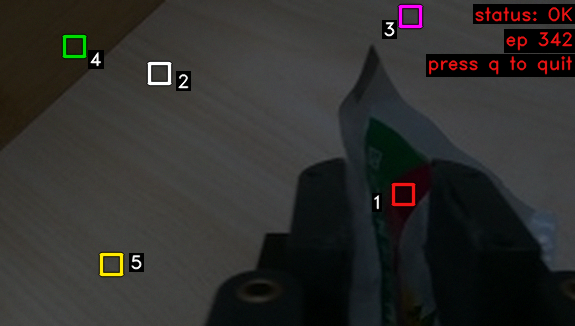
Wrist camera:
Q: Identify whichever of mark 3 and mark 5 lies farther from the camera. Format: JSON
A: {"answer": "mark 3"}
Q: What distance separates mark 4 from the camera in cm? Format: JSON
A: {"answer_cm": 20.3}
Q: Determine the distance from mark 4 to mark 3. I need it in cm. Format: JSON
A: {"answer_cm": 12.1}
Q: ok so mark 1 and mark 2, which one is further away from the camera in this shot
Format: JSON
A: {"answer": "mark 2"}
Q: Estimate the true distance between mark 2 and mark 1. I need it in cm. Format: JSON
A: {"answer_cm": 13.0}
